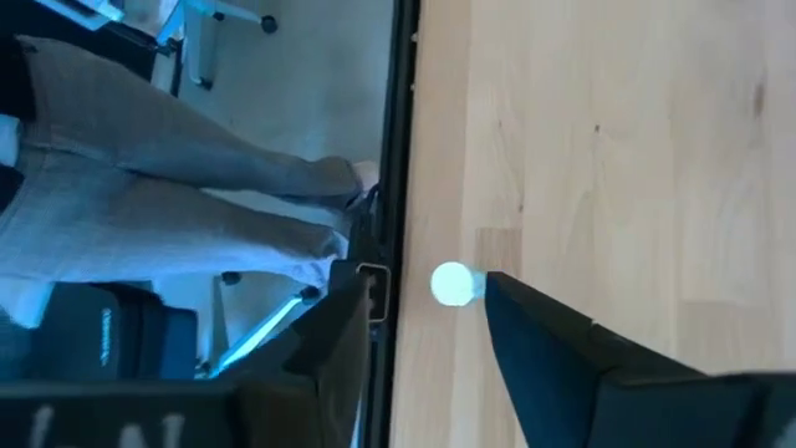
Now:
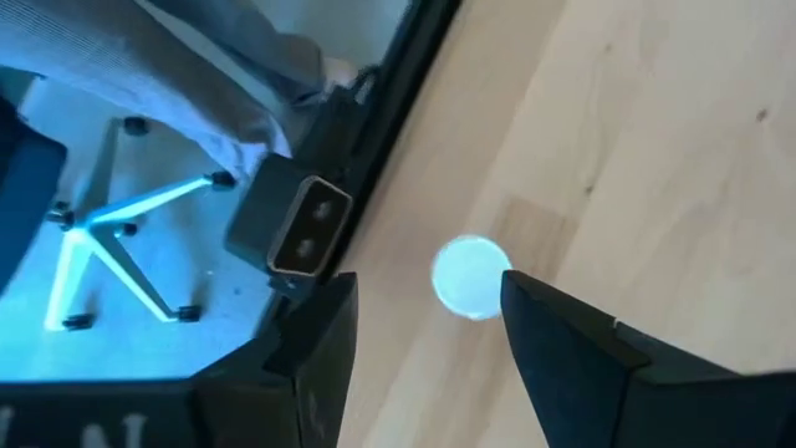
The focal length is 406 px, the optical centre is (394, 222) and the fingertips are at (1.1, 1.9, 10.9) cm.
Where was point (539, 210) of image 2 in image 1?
[497, 231]
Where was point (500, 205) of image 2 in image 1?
[475, 236]
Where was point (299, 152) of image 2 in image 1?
[349, 253]
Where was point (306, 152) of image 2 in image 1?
[354, 252]
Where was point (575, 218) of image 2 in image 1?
[518, 228]
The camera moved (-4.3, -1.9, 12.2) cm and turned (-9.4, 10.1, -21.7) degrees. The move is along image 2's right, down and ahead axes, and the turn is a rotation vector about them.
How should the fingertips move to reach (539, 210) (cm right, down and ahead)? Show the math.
Same point in image 1: (497, 231)
Lens distortion: small
Without the rotation = (497, 231) rotated by (9.4, -10.1, 21.7) degrees = (427, 190)
Parallax in x = 427 - 539 = -112 px
Pixels from centre = 427 - 394 = 33 px
Depth = (focal length · move right - pixels from centre · move ahead) / parallax = (406 · (-4.3) - 33 · 12.2) / (-112) = (-1745.8 - 402.6) / (-112) = -2148.4 / (-112) = 19.2 cm
Right of the camera = (x - centre x) · depth / focal length = (539 - 394) · 19.2 / 406 = 6.9 cm
Down from the camera = (y - centre y) · depth / focal length = (210 - 222) · 19.2 / 406 = -0.6 cm
From the fingertips = (right, down, depth) - fingertips = (6.9, -0.6, 19.2) - (1.1, 1.9, 10.9) = (5.8, -2.5, 8.3) cm
Between the fingers? no
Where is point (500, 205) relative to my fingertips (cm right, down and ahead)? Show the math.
Same point in image 1: (475, 236)
Lens distortion: small
Without the rotation = (475, 236) rotated by (9.4, -10.1, 21.7) degrees = (406, 186)
Parallax in x = 406 - 500 = -94 px
Pixels from centre = 406 - 394 = 12 px
Depth = (focal length · move right - pixels from centre · move ahead) / parallax = (406 · (-4.3) - 12 · 12.2) / (-94) = (-1745.8 - 146.4) / (-94) = -1892.2 / (-94) = 20.1 cm
Right of the camera = (x - centre x) · depth / focal length = (500 - 394) · 20.1 / 406 = 5.2 cm
Down from the camera = (y - centre y) · depth / focal length = (205 - 222) · 20.1 / 406 = -0.8 cm
From the fingertips = (right, down, depth) - fingertips = (5.2, -0.8, 20.1) - (1.1, 1.9, 10.9) = (4.1, -2.7, 9.2) cm
Between the fingers? no
